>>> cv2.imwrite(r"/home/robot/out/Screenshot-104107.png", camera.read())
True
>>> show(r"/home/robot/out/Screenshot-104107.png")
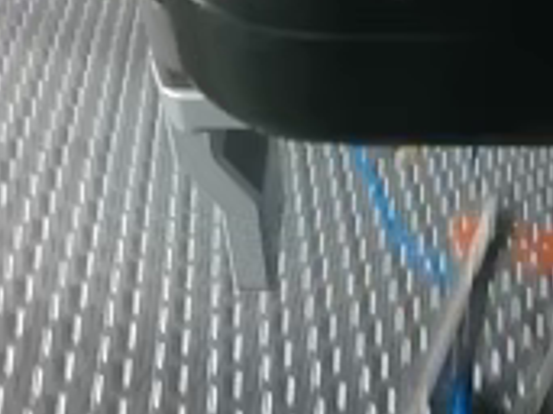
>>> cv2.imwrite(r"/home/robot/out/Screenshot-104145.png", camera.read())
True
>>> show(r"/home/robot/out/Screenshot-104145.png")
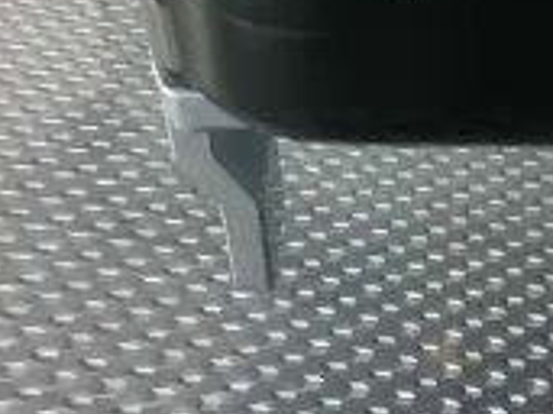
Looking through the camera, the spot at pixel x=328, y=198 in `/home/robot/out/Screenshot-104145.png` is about fifty-one centimetres away.
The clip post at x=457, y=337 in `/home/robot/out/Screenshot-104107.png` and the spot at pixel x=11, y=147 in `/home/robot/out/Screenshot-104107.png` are thirty-three centimetres apart.
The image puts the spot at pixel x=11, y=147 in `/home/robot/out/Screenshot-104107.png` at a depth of forty-seven centimetres.
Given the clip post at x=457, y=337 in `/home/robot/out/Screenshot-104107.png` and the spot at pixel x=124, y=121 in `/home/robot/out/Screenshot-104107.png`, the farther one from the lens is the spot at pixel x=124, y=121 in `/home/robot/out/Screenshot-104107.png`.
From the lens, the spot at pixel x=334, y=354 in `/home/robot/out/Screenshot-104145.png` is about forty-three centimetres away.
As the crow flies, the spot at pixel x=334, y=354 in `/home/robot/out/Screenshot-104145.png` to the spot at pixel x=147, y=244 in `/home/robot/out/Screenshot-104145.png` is eleven centimetres.
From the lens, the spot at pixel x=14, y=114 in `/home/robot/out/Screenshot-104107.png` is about fifty centimetres away.
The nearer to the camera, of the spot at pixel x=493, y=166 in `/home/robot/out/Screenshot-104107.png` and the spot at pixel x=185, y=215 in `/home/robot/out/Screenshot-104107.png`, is the spot at pixel x=185, y=215 in `/home/robot/out/Screenshot-104107.png`.
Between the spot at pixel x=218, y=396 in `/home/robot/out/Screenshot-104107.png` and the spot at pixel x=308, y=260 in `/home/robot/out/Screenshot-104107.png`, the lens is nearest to the spot at pixel x=218, y=396 in `/home/robot/out/Screenshot-104107.png`.
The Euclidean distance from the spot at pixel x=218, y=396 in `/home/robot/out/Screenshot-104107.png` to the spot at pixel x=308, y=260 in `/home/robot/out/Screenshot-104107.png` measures ten centimetres.
